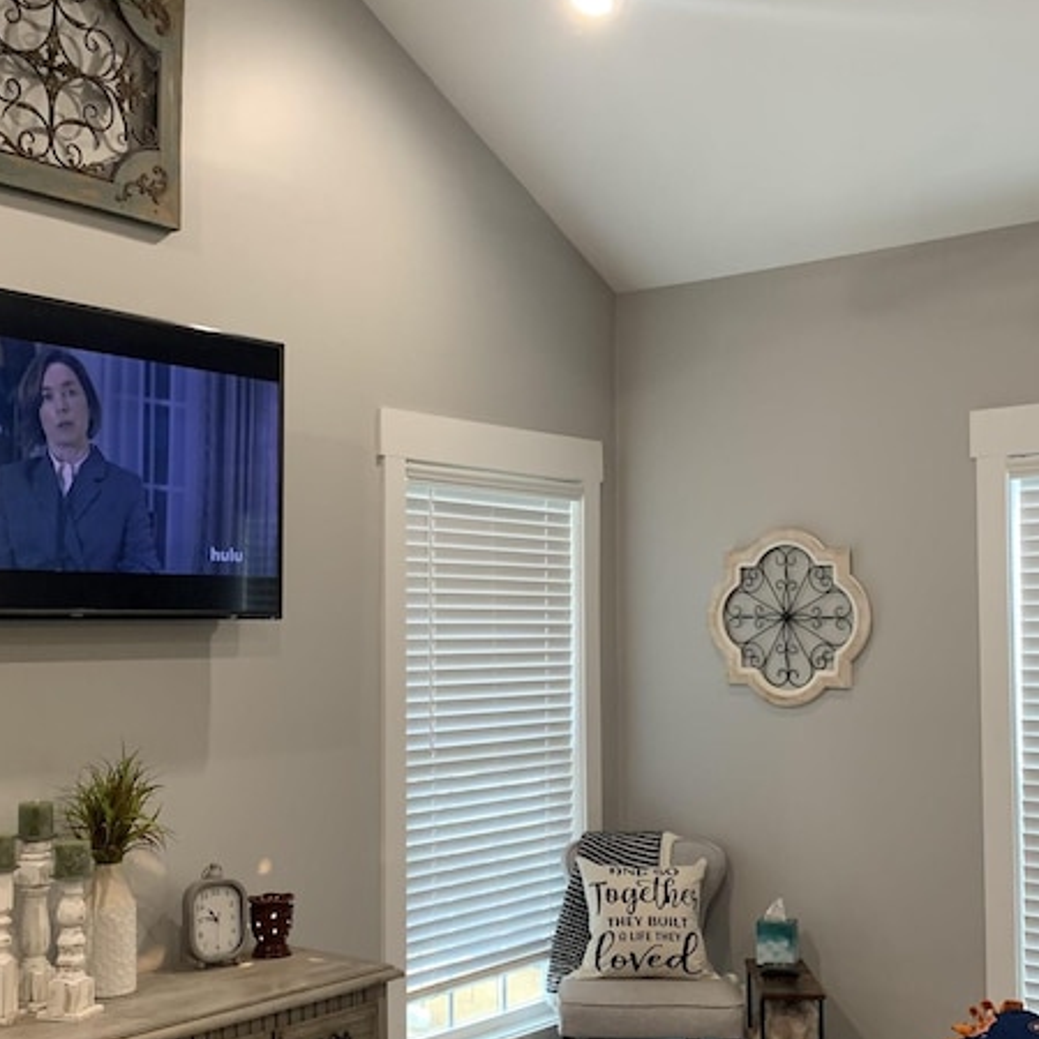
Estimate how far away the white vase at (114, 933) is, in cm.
315.6
